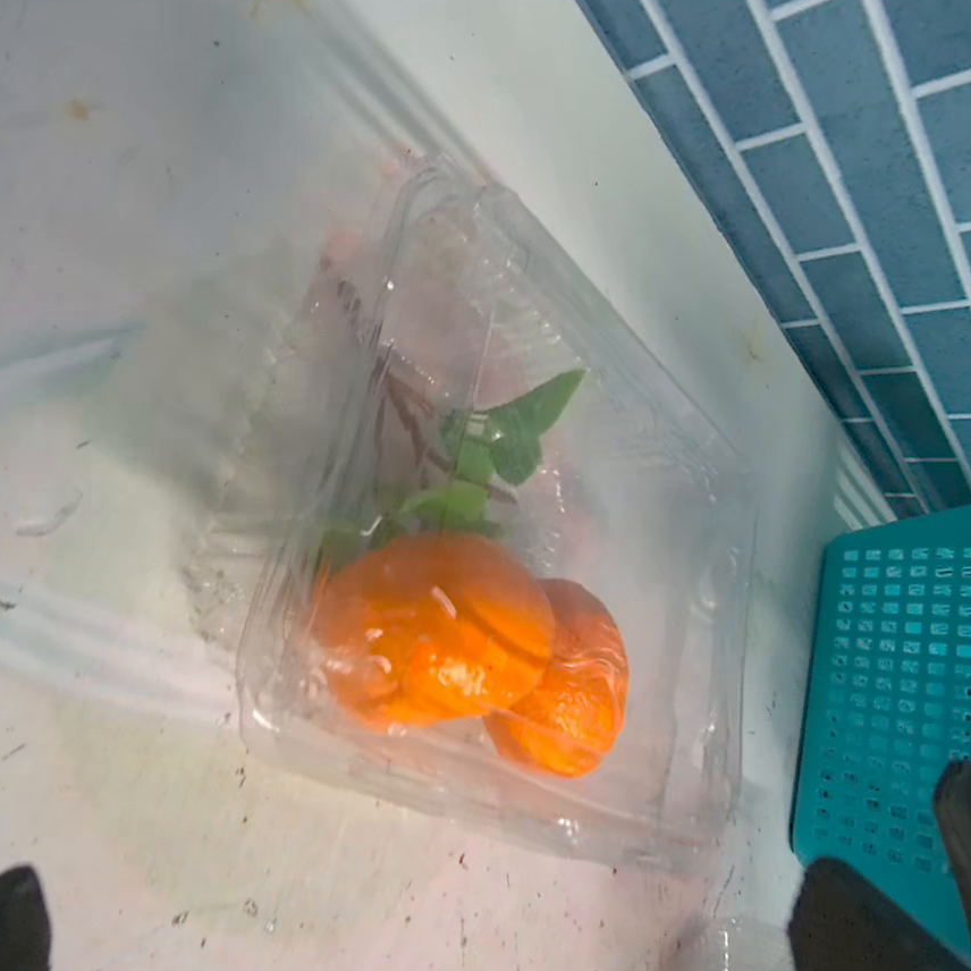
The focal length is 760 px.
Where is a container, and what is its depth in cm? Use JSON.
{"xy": [457, 314], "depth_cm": 27.1}
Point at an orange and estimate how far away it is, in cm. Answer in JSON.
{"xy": [555, 729], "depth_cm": 22.1}
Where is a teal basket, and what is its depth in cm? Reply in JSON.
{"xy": [948, 668], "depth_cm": 41.9}
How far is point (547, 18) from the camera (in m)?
0.31
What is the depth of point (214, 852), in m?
0.20
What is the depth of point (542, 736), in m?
0.22
